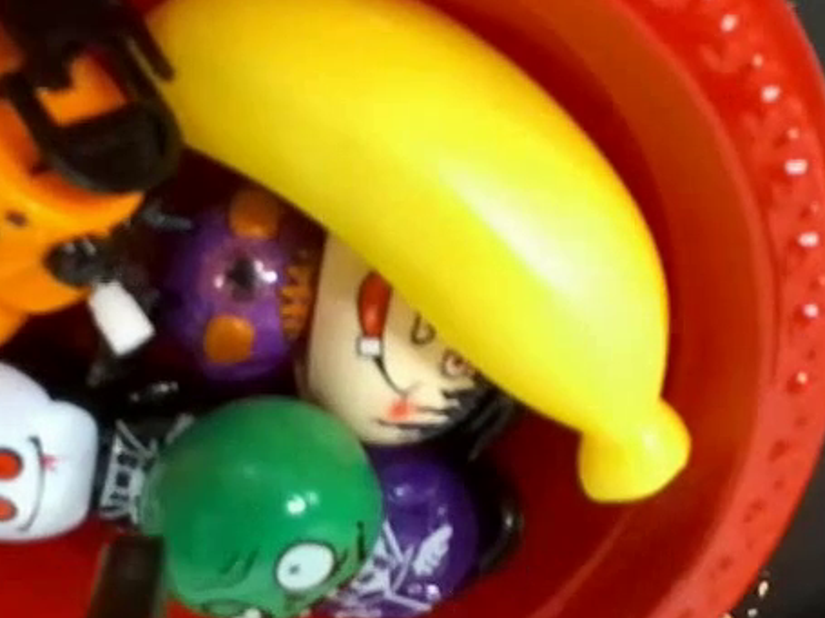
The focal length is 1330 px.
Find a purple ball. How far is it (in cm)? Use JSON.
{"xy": [430, 537], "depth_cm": 20.4}
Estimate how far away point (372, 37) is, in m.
0.153
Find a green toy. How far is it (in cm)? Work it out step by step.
Location: (260, 492)
Opposite edges: (213, 413), (311, 608)
Size in pixels = sqrt((311 - 213)^2 + (608 - 413)^2) = 218 px
Actual size: about 3.1 cm
Depth = focal length * actual size / size in pixels = 1330 * 3.1 / 218 = 18.9 cm
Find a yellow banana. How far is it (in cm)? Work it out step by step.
Location: (341, 93)
Opposite edges: (385, 276), (546, 94)
Size in pixels = sqrt((546 - 385)^2 + (276 - 94)^2) = 243 px
Actual size: about 2.9 cm
Depth = focal length * actual size / size in pixels = 1330 * 2.9 / 243 = 15.9 cm
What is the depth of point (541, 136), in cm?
15.7
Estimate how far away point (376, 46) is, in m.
0.153
